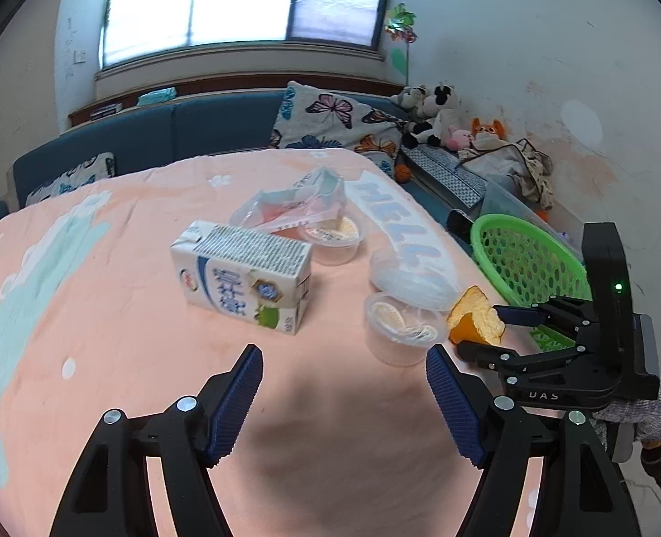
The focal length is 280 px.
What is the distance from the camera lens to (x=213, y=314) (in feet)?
0.737

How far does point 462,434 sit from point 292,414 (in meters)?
0.128

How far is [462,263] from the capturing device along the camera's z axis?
1.039 ft

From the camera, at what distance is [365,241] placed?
327 millimetres

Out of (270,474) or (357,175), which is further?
(357,175)

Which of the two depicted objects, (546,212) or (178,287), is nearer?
(178,287)

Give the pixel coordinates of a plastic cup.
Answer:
(402, 327)

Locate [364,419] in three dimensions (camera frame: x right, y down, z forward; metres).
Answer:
(0.023, 0.104, 0.172)

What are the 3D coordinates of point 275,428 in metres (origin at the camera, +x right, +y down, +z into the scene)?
(-0.037, 0.105, 0.161)

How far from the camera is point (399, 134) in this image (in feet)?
3.970

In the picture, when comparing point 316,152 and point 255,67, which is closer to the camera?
point 316,152

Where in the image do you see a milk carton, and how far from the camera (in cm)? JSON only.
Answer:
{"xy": [243, 277], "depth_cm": 18.8}

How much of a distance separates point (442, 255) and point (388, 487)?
26.7 centimetres

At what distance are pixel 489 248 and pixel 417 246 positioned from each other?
0.198 meters

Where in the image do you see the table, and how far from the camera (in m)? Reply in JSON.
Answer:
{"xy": [117, 331], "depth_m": 0.193}

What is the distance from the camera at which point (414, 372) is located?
0.204m

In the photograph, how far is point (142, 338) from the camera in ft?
0.637

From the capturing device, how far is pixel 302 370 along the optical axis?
0.198 meters

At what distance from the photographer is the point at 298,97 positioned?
1024 millimetres

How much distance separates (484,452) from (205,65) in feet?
6.700
